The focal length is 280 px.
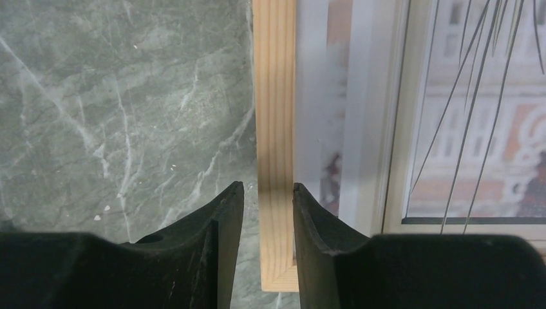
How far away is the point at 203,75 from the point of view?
155 mm

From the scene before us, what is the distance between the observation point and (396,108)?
0.490 feet

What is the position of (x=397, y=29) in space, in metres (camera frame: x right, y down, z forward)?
(0.059, -0.061, 0.137)

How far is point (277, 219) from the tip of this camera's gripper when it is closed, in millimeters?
22

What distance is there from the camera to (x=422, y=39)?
13.9cm

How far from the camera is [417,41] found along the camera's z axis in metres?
0.139

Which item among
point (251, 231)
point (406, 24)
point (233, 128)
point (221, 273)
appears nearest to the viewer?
point (221, 273)

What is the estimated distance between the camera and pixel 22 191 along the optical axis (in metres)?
0.176

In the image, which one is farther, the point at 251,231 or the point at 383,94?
the point at 251,231

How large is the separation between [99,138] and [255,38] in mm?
111

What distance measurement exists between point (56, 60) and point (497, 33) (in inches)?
9.15

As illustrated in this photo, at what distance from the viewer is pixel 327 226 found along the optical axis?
0.085 metres

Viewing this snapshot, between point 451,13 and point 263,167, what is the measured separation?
12.0 cm

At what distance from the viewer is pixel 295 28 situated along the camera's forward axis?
136 mm

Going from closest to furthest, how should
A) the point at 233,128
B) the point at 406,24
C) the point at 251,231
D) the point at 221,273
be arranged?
1. the point at 221,273
2. the point at 406,24
3. the point at 233,128
4. the point at 251,231

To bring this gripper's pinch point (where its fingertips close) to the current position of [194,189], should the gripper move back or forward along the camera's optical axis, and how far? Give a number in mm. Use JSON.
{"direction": "forward", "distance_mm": 27}

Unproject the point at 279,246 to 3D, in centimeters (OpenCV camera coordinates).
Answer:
(0.1, 5.5, 16.5)

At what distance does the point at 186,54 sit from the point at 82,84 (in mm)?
63

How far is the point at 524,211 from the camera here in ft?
0.553

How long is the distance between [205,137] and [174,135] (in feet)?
0.061

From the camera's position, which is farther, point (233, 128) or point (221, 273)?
point (233, 128)

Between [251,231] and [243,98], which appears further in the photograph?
[251,231]

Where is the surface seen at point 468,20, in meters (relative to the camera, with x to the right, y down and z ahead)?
(0.094, -0.065, 0.136)

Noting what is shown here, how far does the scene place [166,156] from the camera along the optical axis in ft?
0.555

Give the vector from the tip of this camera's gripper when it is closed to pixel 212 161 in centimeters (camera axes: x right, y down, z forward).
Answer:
(-3.4, -1.4, 2.1)

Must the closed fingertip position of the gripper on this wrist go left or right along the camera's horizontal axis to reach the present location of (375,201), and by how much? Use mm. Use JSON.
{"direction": "right", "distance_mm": 63}

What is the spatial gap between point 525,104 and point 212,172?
0.589ft
